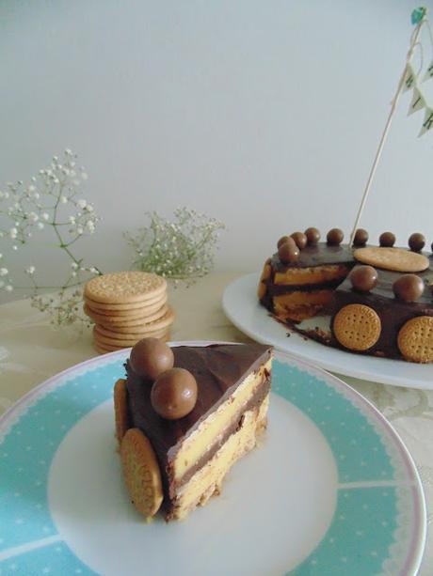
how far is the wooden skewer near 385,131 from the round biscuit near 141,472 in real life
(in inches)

around 12 in

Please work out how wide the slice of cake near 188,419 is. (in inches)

around 3 in

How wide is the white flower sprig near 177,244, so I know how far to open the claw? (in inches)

around 3 in

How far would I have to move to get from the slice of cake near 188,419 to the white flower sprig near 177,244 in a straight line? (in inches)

around 9 in

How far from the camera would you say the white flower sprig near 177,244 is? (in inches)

around 18 in

